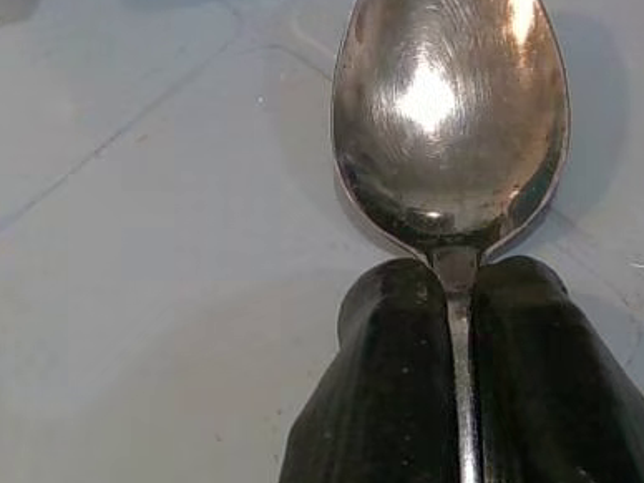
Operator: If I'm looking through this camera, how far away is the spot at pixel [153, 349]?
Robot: ~11.7cm
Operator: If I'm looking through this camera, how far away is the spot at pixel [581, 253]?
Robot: ~10.9cm
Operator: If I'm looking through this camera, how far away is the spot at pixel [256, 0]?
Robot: ~16.2cm
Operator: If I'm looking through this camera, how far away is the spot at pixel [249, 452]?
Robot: ~10.3cm
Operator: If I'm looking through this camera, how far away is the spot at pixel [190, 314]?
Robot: ~11.9cm
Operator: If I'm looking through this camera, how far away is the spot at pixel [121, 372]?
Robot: ~11.6cm
